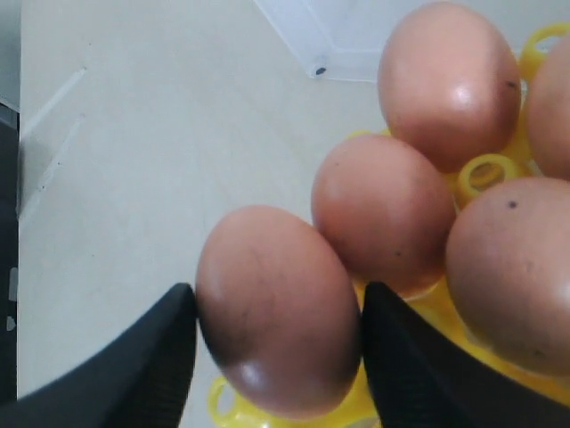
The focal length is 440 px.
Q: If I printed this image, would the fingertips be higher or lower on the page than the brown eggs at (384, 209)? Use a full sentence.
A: In the image, the fingertips appear lower than the brown eggs at (384, 209).
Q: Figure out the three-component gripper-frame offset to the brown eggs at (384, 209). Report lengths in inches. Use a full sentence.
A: Relative to the gripper's fingertips, the brown eggs at (384, 209) is positioned 1.1 in right, 1.0 in up and 0.4 in forward.
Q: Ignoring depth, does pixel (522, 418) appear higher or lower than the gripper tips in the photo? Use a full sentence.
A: In the photo, pixel (522, 418) appears lower than the gripper tips.
